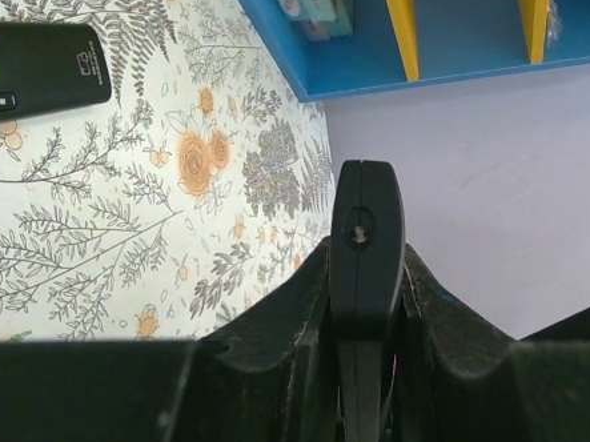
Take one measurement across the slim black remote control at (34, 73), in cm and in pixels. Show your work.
True size ≈ 4.0 cm
Opposite edges: (34, 23), (34, 113)
Apparent size = 113 - 23 = 90 px
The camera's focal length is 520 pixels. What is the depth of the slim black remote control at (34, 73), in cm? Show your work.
Distance from the camera = focal length * true size / apparent size = 520 * 4.0 / 90 = 23.1 cm
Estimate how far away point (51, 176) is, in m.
0.240
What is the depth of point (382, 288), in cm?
8.8
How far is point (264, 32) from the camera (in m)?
0.510
